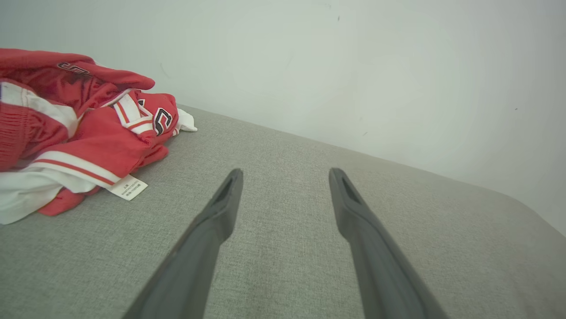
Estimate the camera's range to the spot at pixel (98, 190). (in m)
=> 0.214
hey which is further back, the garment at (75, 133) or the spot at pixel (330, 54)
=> spot at pixel (330, 54)
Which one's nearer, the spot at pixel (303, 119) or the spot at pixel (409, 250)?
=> spot at pixel (409, 250)
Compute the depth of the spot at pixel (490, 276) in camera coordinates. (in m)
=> 0.259
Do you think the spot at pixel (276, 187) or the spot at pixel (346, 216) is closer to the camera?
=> spot at pixel (346, 216)
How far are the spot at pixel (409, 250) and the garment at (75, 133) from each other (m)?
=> 0.398
